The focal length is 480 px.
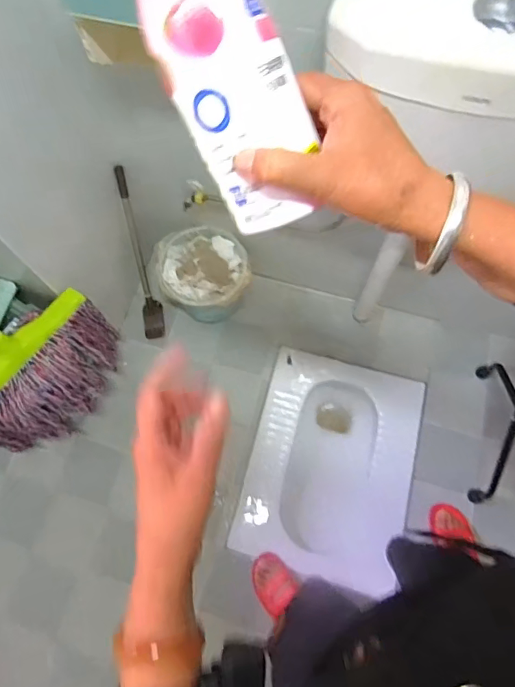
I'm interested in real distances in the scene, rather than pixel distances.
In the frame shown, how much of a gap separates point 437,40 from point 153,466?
55.9cm

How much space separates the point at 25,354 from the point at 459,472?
3.782ft

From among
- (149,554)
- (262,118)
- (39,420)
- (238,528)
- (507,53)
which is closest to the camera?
(262,118)

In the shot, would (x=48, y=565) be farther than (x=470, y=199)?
Yes

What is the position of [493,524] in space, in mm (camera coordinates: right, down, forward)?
(583, 441, 1278)

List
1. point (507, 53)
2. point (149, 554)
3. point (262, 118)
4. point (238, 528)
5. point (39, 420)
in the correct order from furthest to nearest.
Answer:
point (238, 528) > point (39, 420) > point (507, 53) > point (149, 554) > point (262, 118)

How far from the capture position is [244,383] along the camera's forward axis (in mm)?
1428

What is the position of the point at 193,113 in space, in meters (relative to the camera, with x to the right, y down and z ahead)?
(-0.037, -0.133, 0.265)

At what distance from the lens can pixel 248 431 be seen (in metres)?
1.41

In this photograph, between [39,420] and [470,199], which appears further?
[39,420]

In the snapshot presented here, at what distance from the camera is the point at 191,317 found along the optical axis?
1460 millimetres

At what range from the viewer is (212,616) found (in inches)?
48.70

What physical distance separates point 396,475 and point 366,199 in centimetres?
126.3

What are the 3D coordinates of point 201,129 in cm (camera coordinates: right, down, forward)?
(-3.2, -12.5, 26.9)

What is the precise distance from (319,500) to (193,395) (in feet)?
3.58

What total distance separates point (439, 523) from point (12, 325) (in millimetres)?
1147

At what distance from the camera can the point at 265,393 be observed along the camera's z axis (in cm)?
144.9

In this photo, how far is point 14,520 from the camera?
1.34 metres

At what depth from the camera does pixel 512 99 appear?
21.34 inches

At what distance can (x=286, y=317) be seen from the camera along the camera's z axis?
1553 millimetres

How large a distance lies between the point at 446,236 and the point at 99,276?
3.792 feet

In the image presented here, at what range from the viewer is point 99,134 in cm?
102.7

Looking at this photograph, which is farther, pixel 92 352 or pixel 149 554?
pixel 92 352
